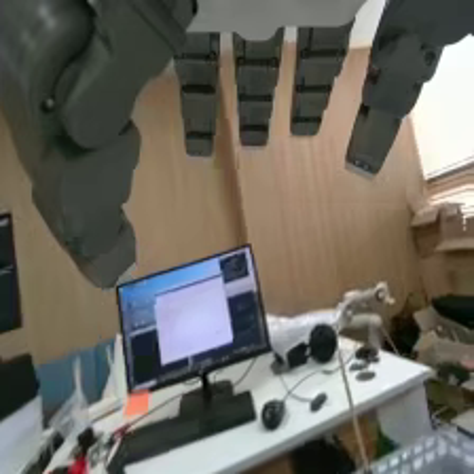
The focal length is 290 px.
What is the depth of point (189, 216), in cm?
273.5
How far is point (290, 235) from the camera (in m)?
2.778
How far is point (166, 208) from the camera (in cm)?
269.6
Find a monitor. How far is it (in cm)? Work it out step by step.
Position in the image: (193, 320)
Edge pixels: (124, 339), (260, 300)
Size in pixels = √((260 - 124)² + (339 - 300)²) = 141 px
True size ≈ 51.7 cm
Distance from the camera = focal length × true size / size in pixels = 290 × 51.7 / 141 = 106.3 cm
